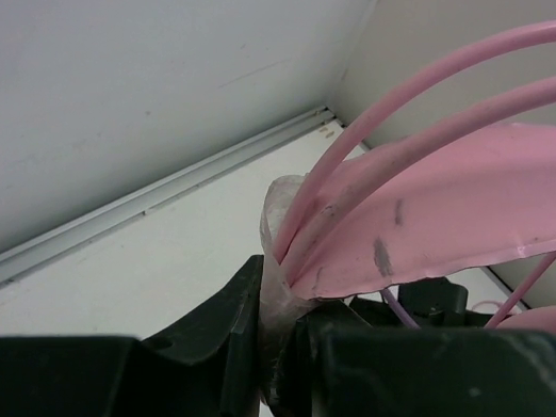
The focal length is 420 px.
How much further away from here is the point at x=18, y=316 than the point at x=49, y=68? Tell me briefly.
The point at x=18, y=316 is farther by 8.4 cm.
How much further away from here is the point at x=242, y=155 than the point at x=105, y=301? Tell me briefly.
The point at x=242, y=155 is farther by 24.8 cm.
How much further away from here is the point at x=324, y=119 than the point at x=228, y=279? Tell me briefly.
The point at x=324, y=119 is farther by 31.0 cm.
